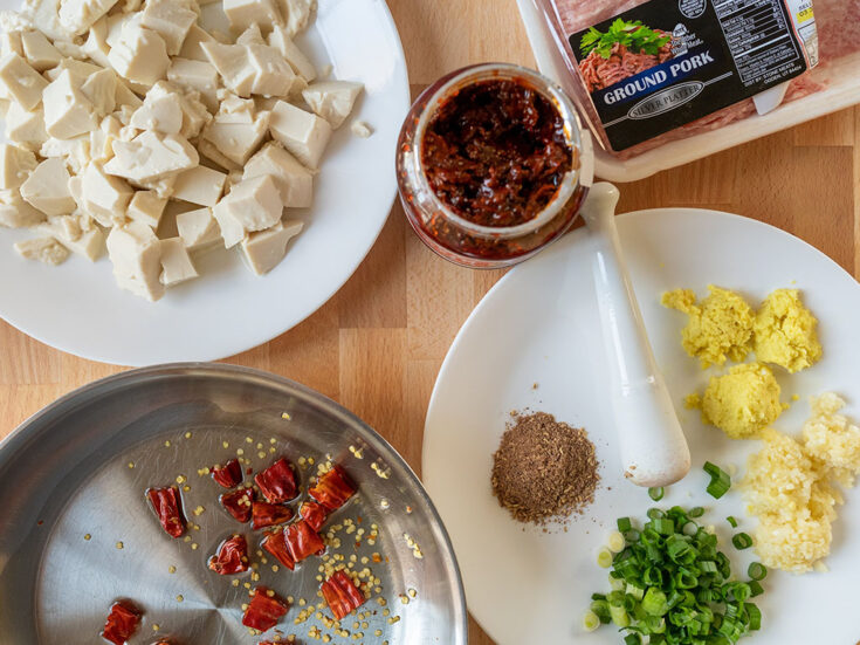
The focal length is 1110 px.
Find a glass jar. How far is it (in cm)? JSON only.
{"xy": [469, 232], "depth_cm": 42.3}
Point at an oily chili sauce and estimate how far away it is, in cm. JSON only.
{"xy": [496, 152], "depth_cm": 42.3}
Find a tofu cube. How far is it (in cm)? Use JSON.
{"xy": [136, 259], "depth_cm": 45.5}
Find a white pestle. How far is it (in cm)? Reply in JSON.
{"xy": [631, 361], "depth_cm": 46.5}
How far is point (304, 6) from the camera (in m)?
0.47
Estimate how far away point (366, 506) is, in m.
0.50
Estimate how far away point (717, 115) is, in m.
0.48
